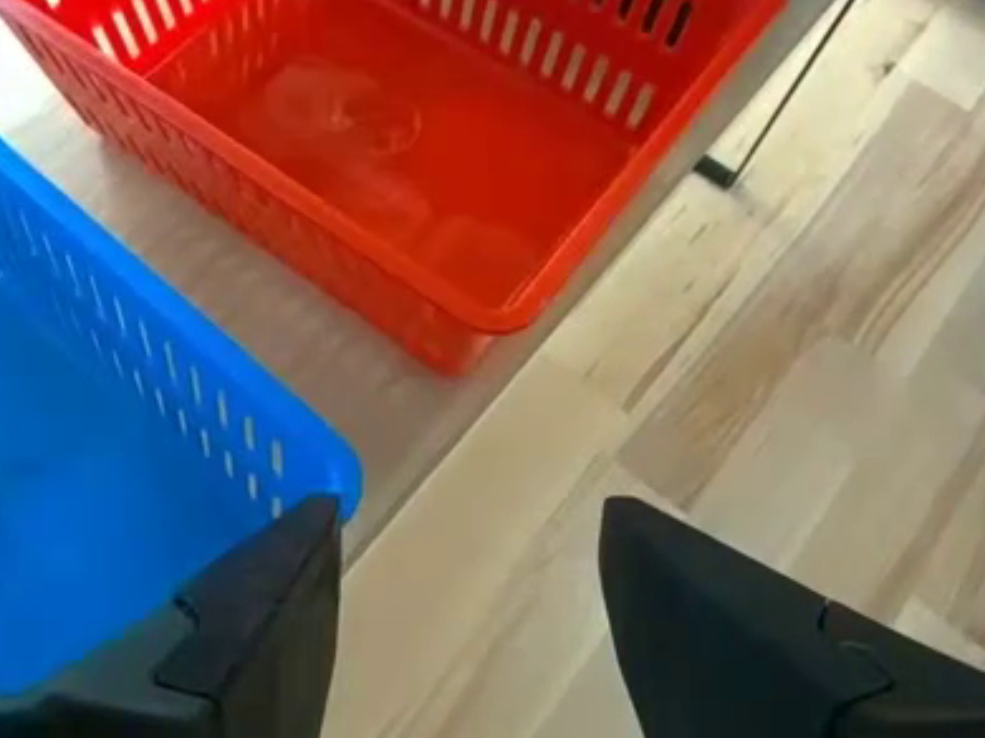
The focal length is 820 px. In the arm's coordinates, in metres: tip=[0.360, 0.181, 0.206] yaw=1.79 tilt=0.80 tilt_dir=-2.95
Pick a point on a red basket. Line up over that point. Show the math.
Red basket: at (415, 94)
Where the gripper would land: (424, 697)
Gap right in the picture: about -0.008 m
Gap up in the picture: about 0.150 m
Picture right, in the arm's axes = (cos(yaw), sin(yaw)) = (cos(1.79), sin(1.79)) = (-0.217, 0.976)
Picture up, in the arm's axes = (-sin(yaw), cos(yaw)) = (-0.976, -0.217)
Move = gap right * picture right + gap up * picture up = -0.008 * (-0.217, 0.976) + 0.150 * (-0.976, -0.217) = (-0.145, -0.040) m
New position = tip + move = (0.360, 0.181) + (-0.145, -0.040) = (0.215, 0.141) m
Length of the move = sqrt((-0.145)^2 + (-0.040)^2) = 0.150 m
Lined up before the move (within 0.02 m)? 0.150 >= 0.02, so no
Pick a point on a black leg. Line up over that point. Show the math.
Black leg: at (723, 183)
Where the gripper would land: (424, 697)
Gap right in the picture: about 0.151 m
Gap up in the picture: about 0.242 m
Picture right, in the arm's axes = (cos(yaw), sin(yaw)) = (cos(1.79), sin(1.79)) = (-0.217, 0.976)
Picture up, in the arm's axes = (-sin(yaw), cos(yaw)) = (-0.976, -0.217)
Move = gap right * picture right + gap up * picture up = 0.151 * (-0.217, 0.976) + 0.242 * (-0.976, -0.217) = (-0.269, 0.095) m
New position = tip + move = (0.360, 0.181) + (-0.269, 0.095) = (0.091, 0.276) m
Length of the move = sqrt((-0.269)^2 + 0.095^2) = 0.285 m
Lined up before the move (within 0.02 m)? 0.285 >= 0.02, so no
